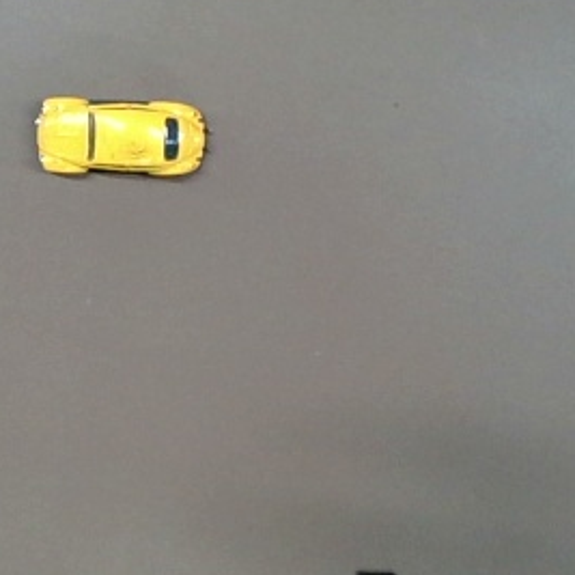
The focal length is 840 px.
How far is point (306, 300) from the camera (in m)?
0.561
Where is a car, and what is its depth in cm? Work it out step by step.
Pixel: (87, 136)
Endpoints: (37, 135), (205, 138)
Apparent span = sqrt((205 - 37)^2 + (138 - 135)^2) = 168 px
True span: about 10.6 cm
Distance = focal length * true span / apparent span = 840 * 10.6 / 168 = 53.0 cm
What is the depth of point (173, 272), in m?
0.562
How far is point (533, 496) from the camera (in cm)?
57.4
